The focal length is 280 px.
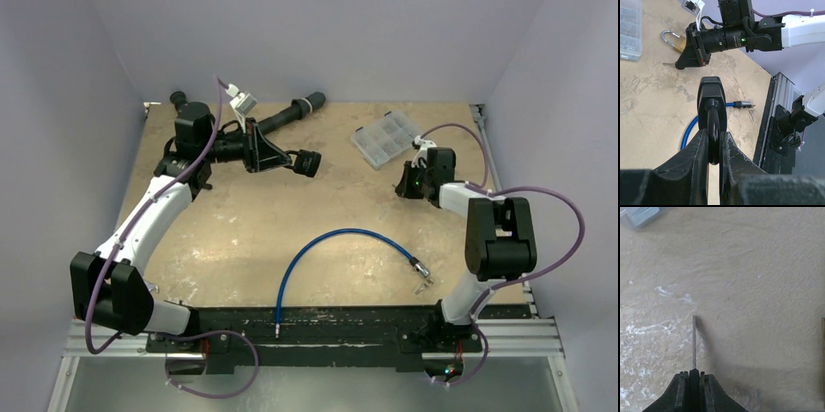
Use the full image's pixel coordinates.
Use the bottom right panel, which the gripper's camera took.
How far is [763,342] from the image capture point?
0.164 meters

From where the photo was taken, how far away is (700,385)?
128 millimetres

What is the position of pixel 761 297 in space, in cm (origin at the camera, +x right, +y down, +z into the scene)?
(2.3, -0.7, 16.5)

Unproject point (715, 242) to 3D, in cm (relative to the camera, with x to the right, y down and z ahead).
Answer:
(-0.5, -4.1, 17.0)

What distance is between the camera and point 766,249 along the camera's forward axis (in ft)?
0.543

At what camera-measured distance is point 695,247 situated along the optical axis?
0.564 ft

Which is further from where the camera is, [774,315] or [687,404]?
[774,315]

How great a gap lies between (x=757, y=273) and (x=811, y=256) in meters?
0.032

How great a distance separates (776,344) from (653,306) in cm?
8.0

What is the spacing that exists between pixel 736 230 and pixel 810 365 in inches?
3.55

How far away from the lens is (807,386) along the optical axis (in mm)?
159

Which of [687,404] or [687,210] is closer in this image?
[687,404]

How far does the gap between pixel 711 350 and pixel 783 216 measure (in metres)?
0.090

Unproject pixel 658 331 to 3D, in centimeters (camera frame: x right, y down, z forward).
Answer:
(-4.1, 1.4, 17.4)

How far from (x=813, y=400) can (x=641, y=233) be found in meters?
0.147

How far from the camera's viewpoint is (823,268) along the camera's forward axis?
0.526 feet

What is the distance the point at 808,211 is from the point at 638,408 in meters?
0.160

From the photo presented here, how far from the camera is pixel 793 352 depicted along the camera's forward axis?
161mm

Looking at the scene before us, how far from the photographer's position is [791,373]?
0.161 meters

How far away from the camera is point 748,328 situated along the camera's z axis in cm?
16.5

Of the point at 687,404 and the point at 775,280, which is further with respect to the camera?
the point at 775,280
